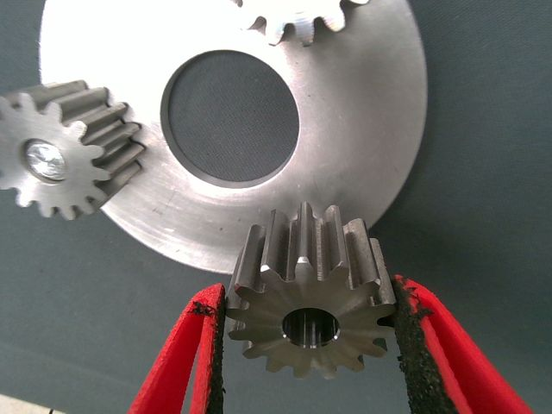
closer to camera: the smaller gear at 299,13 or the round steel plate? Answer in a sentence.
The smaller gear is nearer.
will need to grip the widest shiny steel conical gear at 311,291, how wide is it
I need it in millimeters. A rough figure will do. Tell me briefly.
Somewhere near 42 mm.
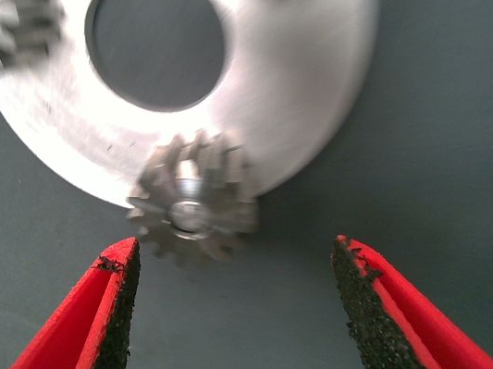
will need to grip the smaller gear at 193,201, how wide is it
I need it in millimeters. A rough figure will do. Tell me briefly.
Somewhere near 40 mm.
